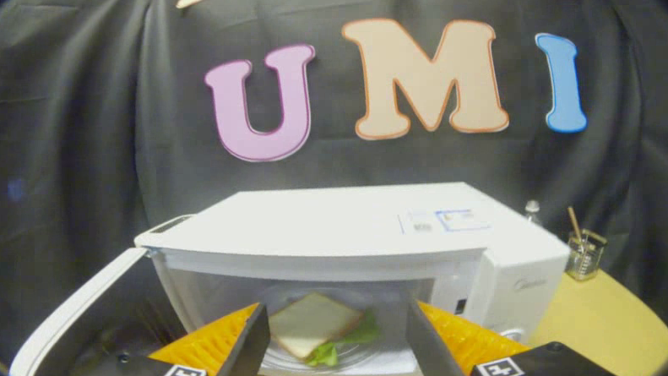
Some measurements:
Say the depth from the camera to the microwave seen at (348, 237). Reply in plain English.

The distance between the lens and the microwave seen at (348, 237) is 24.0 cm.

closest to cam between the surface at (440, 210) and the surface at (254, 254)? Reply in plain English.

Of the two, the surface at (440, 210) and the surface at (254, 254), the one nearest the camera is the surface at (254, 254).

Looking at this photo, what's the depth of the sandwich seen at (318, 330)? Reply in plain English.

The camera sees the sandwich seen at (318, 330) at a depth of 32.6 cm.

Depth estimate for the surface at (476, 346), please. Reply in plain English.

Along the camera's viewing axis, the surface at (476, 346) is 8.6 cm out.

